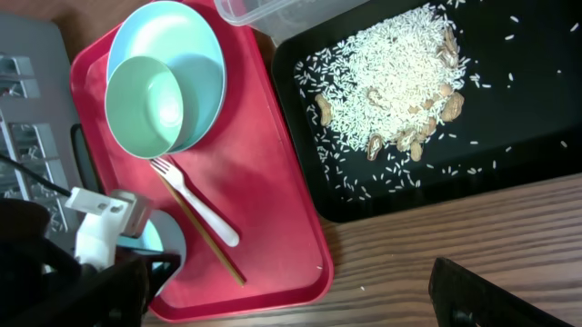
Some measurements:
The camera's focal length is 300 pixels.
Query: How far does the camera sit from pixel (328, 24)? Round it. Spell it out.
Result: Twenty-seven centimetres
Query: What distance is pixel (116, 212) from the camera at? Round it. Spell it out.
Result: Twenty-eight centimetres
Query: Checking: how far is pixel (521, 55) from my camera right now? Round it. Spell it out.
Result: Twenty-five centimetres
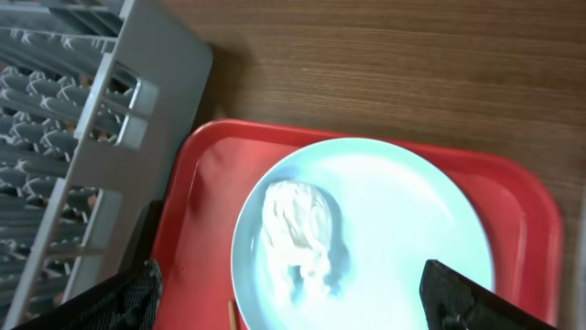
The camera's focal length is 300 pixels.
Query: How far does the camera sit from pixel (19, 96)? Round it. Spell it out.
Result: Thirty-three centimetres
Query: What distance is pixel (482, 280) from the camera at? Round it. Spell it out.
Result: Nineteen centimetres
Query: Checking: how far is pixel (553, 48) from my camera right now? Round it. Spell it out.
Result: Twenty-three centimetres
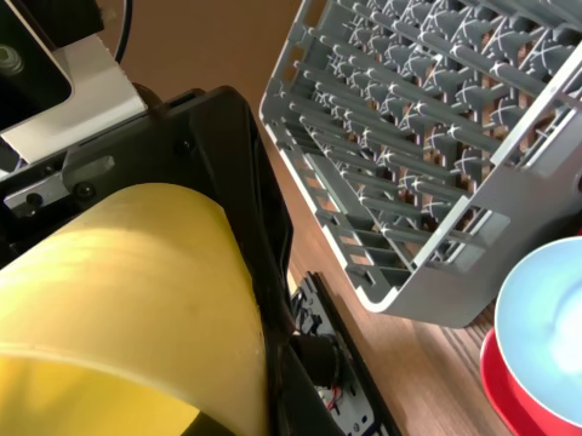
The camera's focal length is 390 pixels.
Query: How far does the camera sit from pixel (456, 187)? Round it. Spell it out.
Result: Forty-two centimetres
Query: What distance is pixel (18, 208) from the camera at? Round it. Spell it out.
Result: Fourteen centimetres
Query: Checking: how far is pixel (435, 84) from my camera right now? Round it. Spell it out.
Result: Forty-five centimetres
